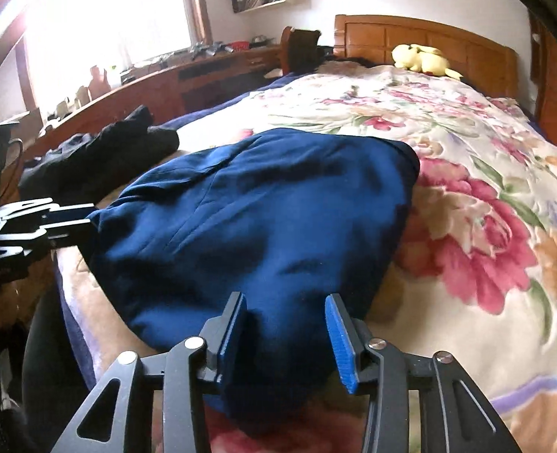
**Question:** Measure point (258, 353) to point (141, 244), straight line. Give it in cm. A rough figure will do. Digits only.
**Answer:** 12

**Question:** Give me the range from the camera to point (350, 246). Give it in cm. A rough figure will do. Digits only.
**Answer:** 14

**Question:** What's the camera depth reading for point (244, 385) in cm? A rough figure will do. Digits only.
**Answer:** 10

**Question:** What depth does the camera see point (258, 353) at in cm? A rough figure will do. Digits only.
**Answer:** 10

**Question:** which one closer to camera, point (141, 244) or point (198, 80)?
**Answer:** point (141, 244)

